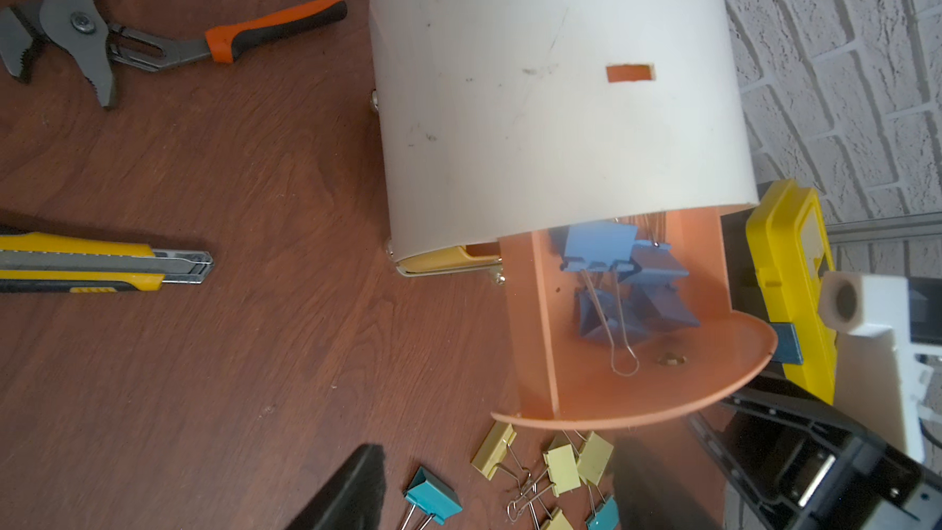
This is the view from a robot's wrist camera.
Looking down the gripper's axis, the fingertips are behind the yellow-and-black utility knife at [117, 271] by 12 cm.
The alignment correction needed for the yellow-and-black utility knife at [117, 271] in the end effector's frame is 23 cm to the left and 2 cm down.
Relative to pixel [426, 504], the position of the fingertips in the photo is higher.
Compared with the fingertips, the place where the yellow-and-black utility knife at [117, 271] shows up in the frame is higher.
